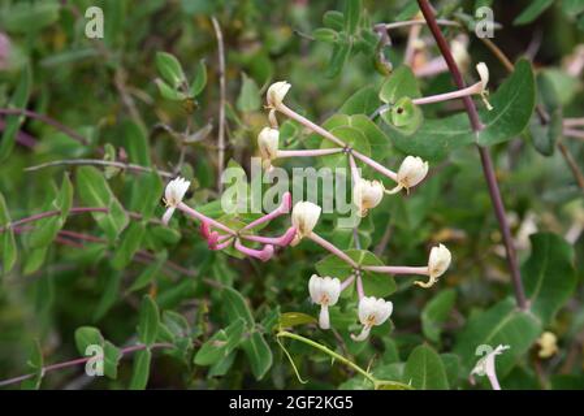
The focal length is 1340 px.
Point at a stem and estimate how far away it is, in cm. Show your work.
Location: (221, 102)
Edges: (213, 16), (221, 190)
Span in pixels = sqrt((221 - 213)**2 + (190 - 16)**2) = 174 px
Actual span ~ 6.1 cm
Distance from the camera = focal length * actual span / span in pixels = 1340 * 6.1 / 174 = 47.0 cm
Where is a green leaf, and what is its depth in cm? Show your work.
Location: (459, 126)
Edges: (405, 152), (535, 91)
Span in pixels = sqrt((535 - 405)**2 + (152 - 91)**2) = 144 px
Actual span ~ 4.7 cm
Distance from the camera = focal length * actual span / span in pixels = 1340 * 4.7 / 144 = 43.7 cm
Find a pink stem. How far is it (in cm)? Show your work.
Location: (310, 152)
Edges: (277, 155), (344, 150)
Span in pixels = sqrt((344 - 277)**2 + (155 - 150)**2) = 67 px
Actual span ~ 2.0 cm
Distance from the camera = focal length * actual span / span in pixels = 1340 * 2.0 / 67 = 40.0 cm
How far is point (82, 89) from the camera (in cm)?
62.7
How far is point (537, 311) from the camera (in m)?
0.489
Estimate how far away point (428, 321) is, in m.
0.497
